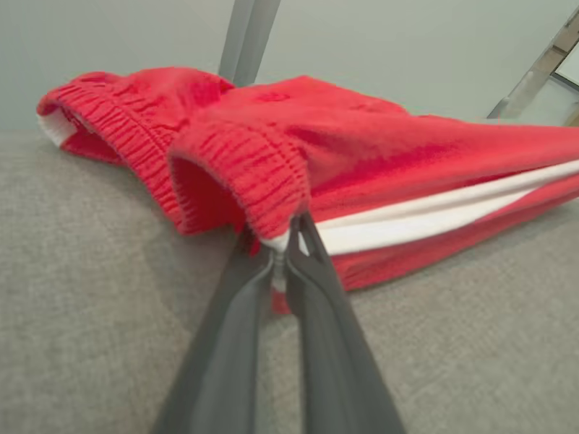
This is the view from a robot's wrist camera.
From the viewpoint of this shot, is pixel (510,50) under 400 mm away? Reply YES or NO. NO
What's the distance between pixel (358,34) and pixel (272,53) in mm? Straight-line distance, pixel (358,34) to pixel (272,53): 152 mm.
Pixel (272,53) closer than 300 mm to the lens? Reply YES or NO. NO
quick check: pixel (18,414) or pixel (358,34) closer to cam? Between pixel (18,414) and pixel (358,34), the one that comes first in depth is pixel (18,414).
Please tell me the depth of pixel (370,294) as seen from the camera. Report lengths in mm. The camera is separated from pixel (370,294) by 157 mm.
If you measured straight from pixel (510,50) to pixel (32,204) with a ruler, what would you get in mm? The straight-line distance between pixel (510,50) and pixel (32,204) is 937 mm.
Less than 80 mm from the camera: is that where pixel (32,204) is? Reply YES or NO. NO
